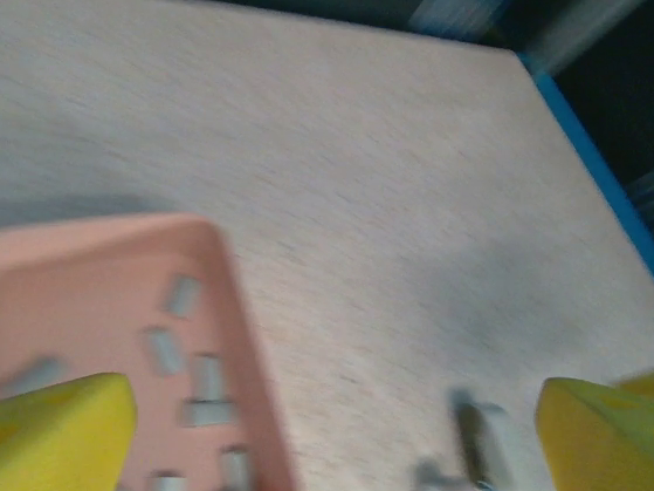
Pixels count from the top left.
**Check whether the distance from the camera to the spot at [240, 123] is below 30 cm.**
Nope.

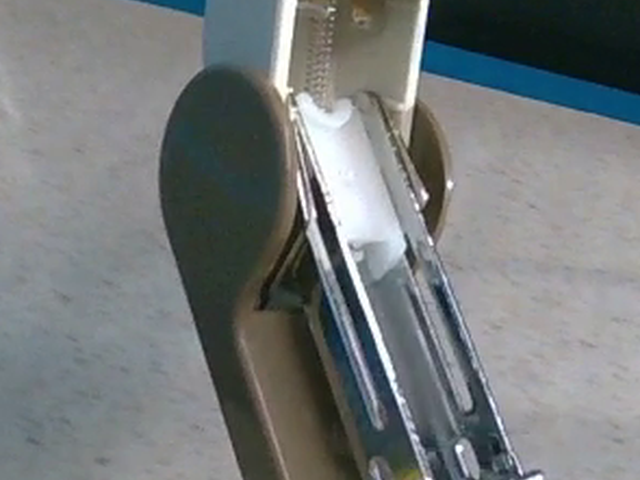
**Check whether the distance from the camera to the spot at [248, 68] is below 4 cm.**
Nope.

